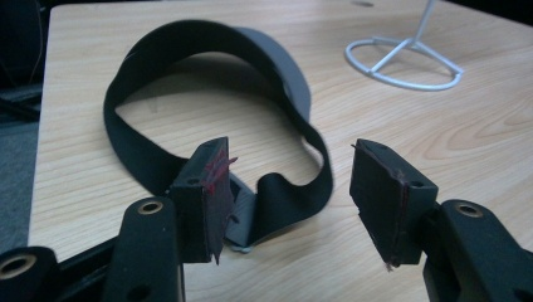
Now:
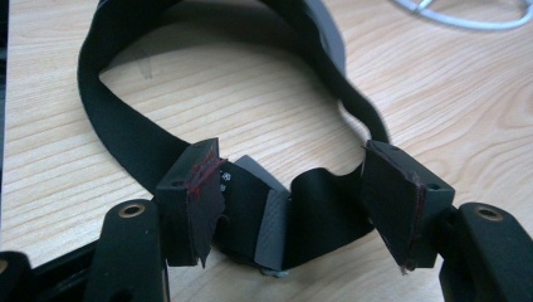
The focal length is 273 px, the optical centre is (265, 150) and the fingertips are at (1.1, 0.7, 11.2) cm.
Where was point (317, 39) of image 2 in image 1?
[282, 87]
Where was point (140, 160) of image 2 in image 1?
[146, 169]
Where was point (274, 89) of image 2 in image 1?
[252, 125]
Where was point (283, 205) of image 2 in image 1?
[250, 201]
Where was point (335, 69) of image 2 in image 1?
[294, 109]
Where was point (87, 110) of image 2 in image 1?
[108, 131]
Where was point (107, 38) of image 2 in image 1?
[128, 80]
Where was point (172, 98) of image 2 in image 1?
[172, 128]
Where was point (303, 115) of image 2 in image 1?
[273, 143]
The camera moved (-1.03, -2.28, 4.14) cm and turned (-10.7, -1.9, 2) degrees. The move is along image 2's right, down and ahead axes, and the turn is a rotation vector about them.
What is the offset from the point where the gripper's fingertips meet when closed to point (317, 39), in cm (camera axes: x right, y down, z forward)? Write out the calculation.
Same point in image 1: (282, 87)
Lens distortion: small
Corrected for the turn = (282, 87) rotated by (10.7, 1.9, -2) degrees = (289, 29)
Disparity in x = 289 − 317 = -28 px
Pixels from centre = 289 − 265 = 24 px
Depth = (focal length × move right − pixels from centre × move ahead) / disparity = (273 × (-1.03) − 24 × 4.14) / (-28) = (-281.19 − 99.36) / (-28) = -380.55 / (-28) = 13.6 cm
Right of the camera = (x − centre x) × depth / focal length = (317 − 265) × 13.6 / 273 = 2.6 cm
Down from the camera = (y − centre y) × depth / focal length = (39 − 150) × 13.6 / 273 = -5.5 cm
From the fingertips = (right, down, depth) − fingertips = (2.6, -5.5, 13.6) − (1.1, 0.7, 11.2) = (1.5, -6.2, 2.4) cm
Between the fingers? no
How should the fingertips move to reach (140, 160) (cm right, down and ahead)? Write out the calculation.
Same point in image 1: (146, 169)
Lens distortion: small
Corrected for the turn = (146, 169) rotated by (10.7, 1.9, -2) degrees = (156, 122)
Disparity in y = 122 − 160 = -38 px
Pixels from centre = 122 − 150 = -28 px
Depth = (focal length × move down − pixels from centre × move ahead) / disparity = (273 × (-2.28) − (-28) × 4.14) / (-38) = (-622.44 − (-115.92)) / (-38) = -506.52 / (-38) = 13.3 cm
Right of the camera = (x − centre x) × depth / focal length = (140 − 265) × 13.3 / 273 = -6.1 cm
Down from the camera = (y − centre y) × depth / focal length = (160 − 150) × 13.3 / 273 = 0.5 cm
From the fingertips = (right, down, depth) − fingertips = (-6.1, 0.5, 13.3) − (1.1, 0.7, 11.2) = (-7.2, -0.2, 2.1) cm
Between the fingers? no
